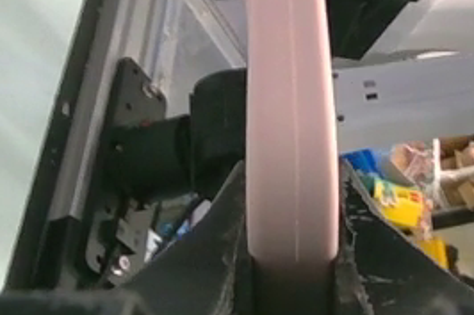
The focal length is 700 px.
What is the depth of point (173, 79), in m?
0.695
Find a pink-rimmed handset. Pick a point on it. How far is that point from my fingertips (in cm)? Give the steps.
Where the fingertips would meet: at (293, 172), depth ≈ 14.9 cm
Pink-rimmed handset: at (289, 146), depth ≈ 9.6 cm
Forward = object depth - fingertip depth = 9.6 - 14.9 = -5.3 cm
Right of the fingertips ≈ 0.0 cm
Down from the fingertips ≈ -1.0 cm
Distance = sqrt(forward^2 + right^2 + down^2) = sqrt((-5.3)^2 + 0.0^2 + (-1.0)^2) = 5.4 cm
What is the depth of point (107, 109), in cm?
56.0
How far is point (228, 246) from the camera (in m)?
0.095
